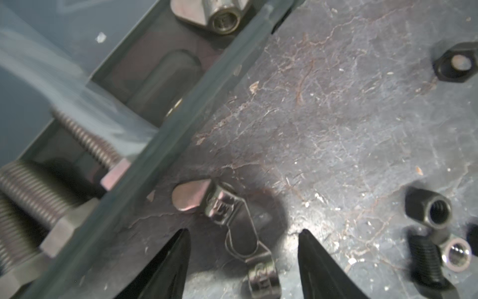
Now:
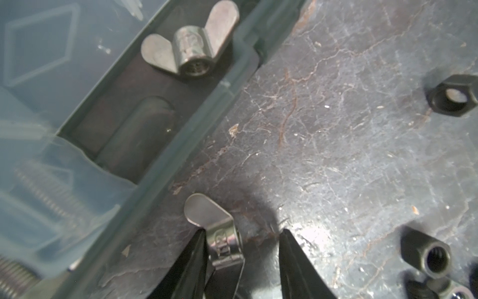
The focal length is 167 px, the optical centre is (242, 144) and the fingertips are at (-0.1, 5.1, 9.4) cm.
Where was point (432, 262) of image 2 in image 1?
[434, 213]
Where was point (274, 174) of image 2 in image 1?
[291, 130]
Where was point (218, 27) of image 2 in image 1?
out of view
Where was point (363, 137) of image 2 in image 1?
[374, 100]
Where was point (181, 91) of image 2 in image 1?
[207, 48]
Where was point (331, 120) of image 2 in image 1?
[344, 82]
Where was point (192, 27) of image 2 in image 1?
out of view
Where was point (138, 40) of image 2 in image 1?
out of view
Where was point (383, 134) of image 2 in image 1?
[392, 98]
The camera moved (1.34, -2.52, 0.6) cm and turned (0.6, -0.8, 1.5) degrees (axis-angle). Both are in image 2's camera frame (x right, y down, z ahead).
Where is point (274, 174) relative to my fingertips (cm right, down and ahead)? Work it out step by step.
Same point in image 1: (291, 130)
Lens distortion: small, but non-square pixels can throw off triangulation
Estimated depth: about 10.2 cm
Right of the camera = (x - centre x) * depth / focal length = (274 - 242) * 10.2 / 167 = 2.0 cm
Down from the camera = (y - centre y) * depth / focal length = (174 - 144) * 10.2 / 167 = 1.8 cm
From the fingertips = (right, down, depth) - fingertips = (2.0, 1.8, 10.2) - (-0.1, 5.1, 9.4) = (2.1, -3.3, 0.8) cm
Between the fingers? no
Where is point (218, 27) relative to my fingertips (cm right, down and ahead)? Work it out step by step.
Same point in image 1: out of view, so can't triangulate
Estimated depth: about 8.3 cm
Right of the camera: about -1.2 cm
Down from the camera: about -5.4 cm
From the fingertips = (right, down, depth) - fingertips = (-1.2, -5.4, 8.3) - (-0.1, 5.1, 9.4) = (-1.1, -10.5, -1.1) cm
Between the fingers? no
